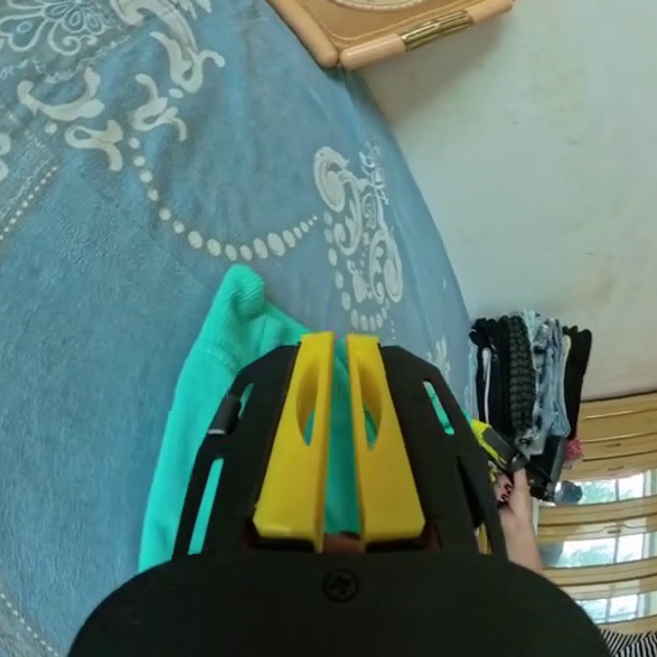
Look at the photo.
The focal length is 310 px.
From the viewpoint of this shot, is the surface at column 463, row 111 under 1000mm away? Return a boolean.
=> True
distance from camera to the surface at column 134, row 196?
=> Estimated at 175mm.
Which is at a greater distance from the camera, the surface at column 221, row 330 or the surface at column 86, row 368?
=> It would be the surface at column 221, row 330.
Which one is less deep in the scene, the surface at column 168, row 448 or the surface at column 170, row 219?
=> The surface at column 168, row 448, I think.
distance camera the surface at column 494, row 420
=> Roughly 994mm.
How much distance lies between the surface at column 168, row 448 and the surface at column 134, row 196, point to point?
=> My estimate is 160mm.
